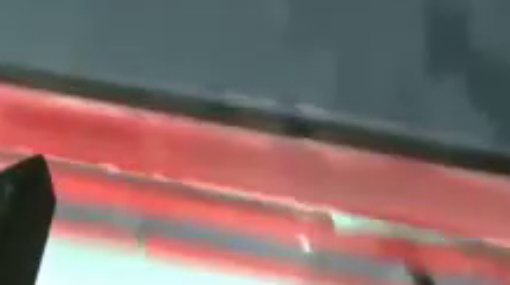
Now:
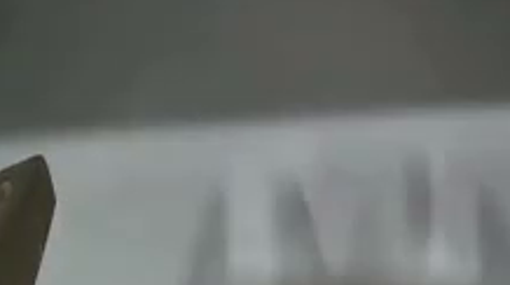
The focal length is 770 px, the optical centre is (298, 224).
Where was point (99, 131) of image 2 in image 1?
out of view
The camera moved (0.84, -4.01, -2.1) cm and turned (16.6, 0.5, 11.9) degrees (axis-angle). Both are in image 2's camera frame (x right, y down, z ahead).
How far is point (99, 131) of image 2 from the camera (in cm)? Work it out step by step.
In image 1: out of view, so can't triangulate
Depth ≈ 33.9 cm
